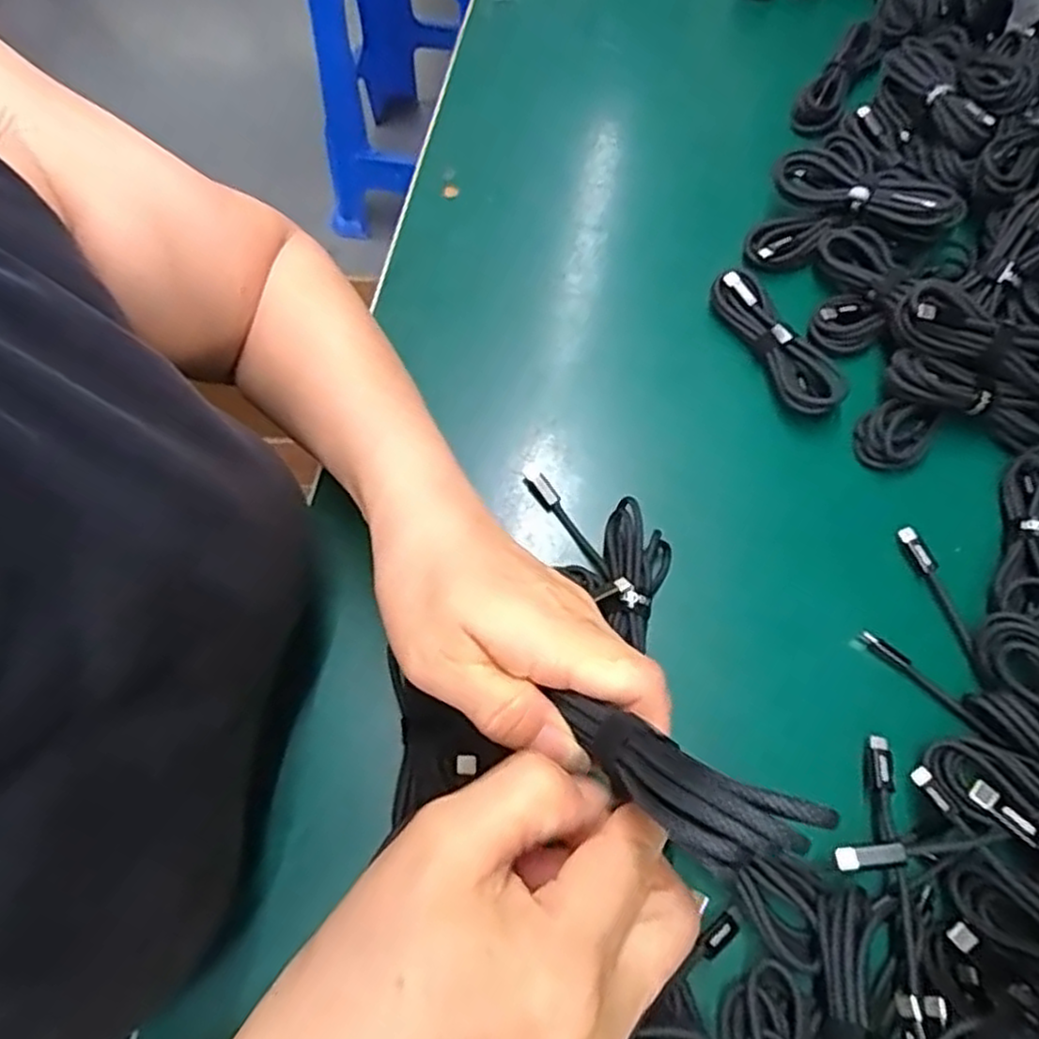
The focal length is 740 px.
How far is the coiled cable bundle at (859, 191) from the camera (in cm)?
46.7
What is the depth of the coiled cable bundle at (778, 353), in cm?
45.2
